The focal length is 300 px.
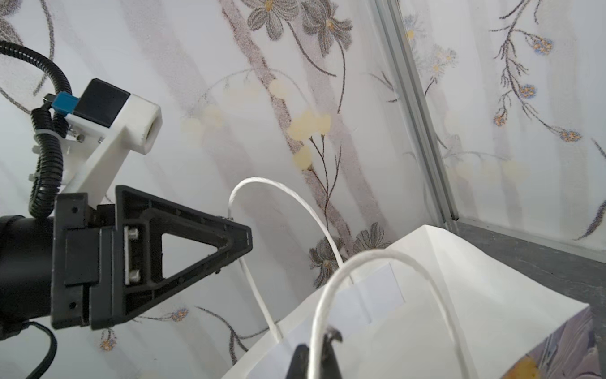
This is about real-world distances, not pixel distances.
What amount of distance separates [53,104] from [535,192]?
25.27 inches

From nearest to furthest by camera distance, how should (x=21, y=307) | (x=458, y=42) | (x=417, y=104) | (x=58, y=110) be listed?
1. (x=21, y=307)
2. (x=58, y=110)
3. (x=458, y=42)
4. (x=417, y=104)

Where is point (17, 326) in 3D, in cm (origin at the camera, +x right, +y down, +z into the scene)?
(-16.0, 7.2, 17.7)

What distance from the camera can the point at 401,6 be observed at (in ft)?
1.789

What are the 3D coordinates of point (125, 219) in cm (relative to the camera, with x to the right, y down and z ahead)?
(-9.3, 1.5, 16.3)

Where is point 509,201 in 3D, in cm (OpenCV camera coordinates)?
(38.8, 2.2, 55.9)

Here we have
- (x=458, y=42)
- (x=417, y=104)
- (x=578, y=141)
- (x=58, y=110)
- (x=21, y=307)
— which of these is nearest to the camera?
(x=21, y=307)

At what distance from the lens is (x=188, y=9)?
0.446 metres

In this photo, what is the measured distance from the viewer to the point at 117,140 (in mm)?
204

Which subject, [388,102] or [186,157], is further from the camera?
[388,102]

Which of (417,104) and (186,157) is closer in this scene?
(186,157)

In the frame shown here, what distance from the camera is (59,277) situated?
15.2 cm

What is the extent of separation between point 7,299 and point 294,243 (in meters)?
0.428

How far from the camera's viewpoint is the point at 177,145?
18.33 inches

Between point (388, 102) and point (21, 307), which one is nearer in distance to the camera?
point (21, 307)

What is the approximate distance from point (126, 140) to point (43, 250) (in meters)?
0.076

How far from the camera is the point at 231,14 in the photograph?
0.471 meters

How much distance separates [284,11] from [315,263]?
0.422 meters

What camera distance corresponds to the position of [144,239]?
0.171 m

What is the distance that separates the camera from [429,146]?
2.063ft

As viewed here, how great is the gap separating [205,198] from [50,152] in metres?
0.309

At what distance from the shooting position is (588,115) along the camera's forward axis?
396 millimetres

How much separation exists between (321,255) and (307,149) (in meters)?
0.195
